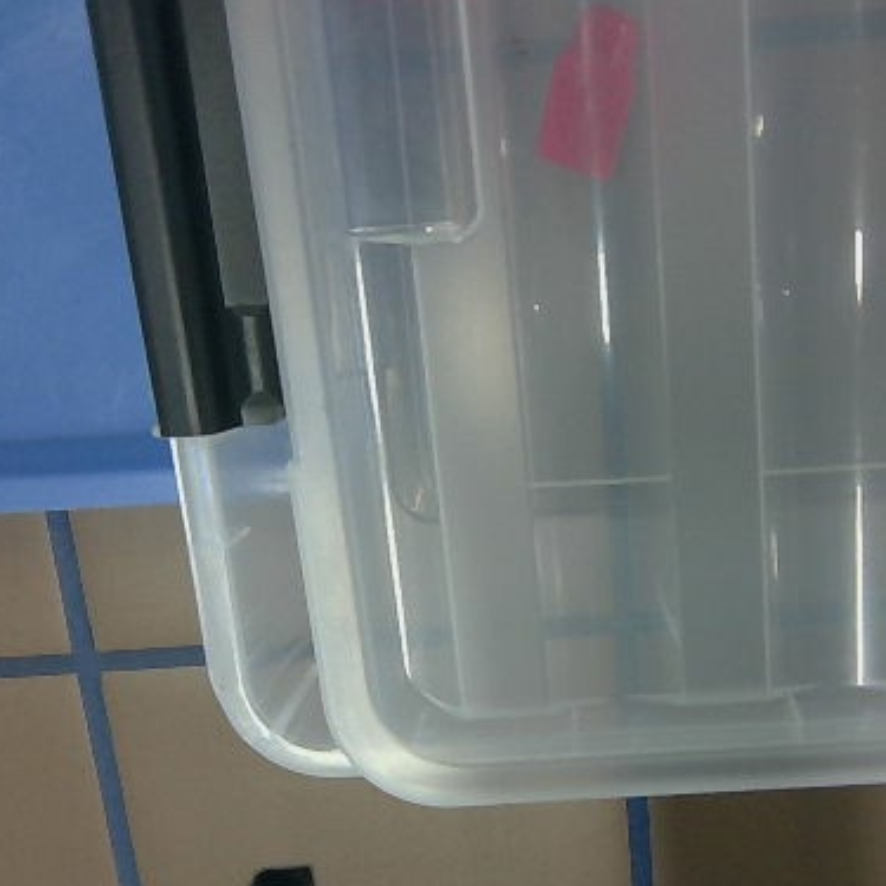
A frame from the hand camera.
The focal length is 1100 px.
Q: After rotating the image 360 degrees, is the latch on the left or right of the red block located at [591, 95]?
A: left
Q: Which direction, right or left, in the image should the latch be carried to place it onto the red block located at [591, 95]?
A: right
